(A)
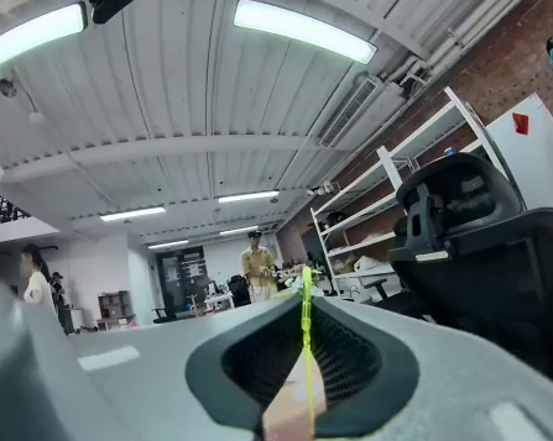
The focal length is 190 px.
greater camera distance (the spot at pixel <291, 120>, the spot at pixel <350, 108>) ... the spot at pixel <291, 120>
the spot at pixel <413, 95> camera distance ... 1.64 m
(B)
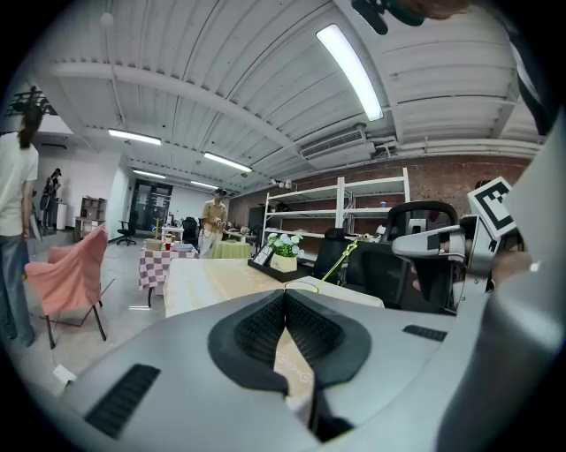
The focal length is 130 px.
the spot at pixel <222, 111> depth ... 1.53 m
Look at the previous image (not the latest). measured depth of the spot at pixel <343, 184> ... 3.40 m
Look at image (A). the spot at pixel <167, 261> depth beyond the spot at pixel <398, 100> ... 3.25 m
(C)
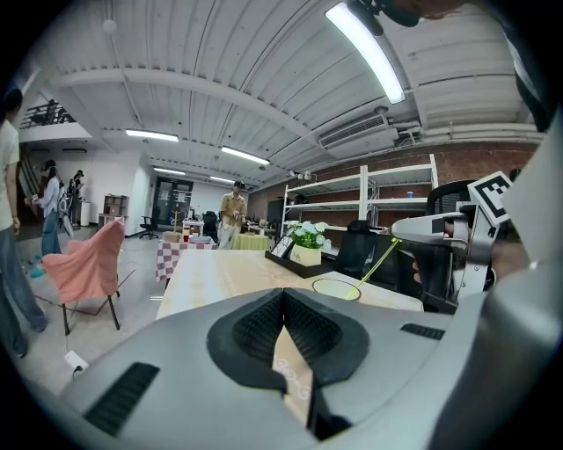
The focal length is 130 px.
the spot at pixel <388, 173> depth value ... 1.47 m
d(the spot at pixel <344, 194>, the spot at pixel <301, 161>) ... 1.64 m
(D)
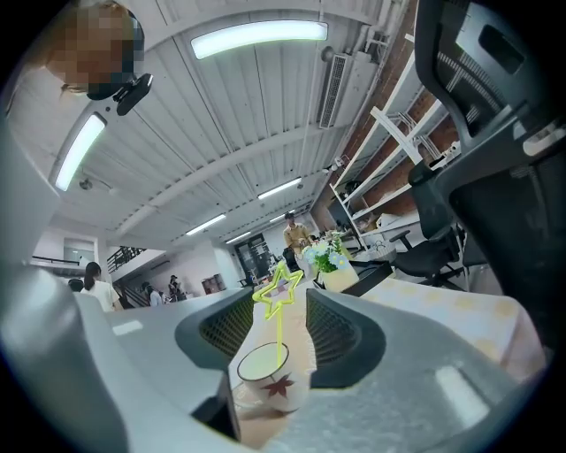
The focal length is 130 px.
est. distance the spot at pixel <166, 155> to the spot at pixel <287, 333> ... 2.41 m
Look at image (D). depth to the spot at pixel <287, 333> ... 0.32 m
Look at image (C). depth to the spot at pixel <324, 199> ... 2.98 m
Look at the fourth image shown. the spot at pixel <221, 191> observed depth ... 2.92 m
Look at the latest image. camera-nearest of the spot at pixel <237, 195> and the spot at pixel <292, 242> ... the spot at pixel <292, 242>
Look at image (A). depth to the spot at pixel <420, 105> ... 1.68 m
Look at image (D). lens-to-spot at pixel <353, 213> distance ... 2.89 m
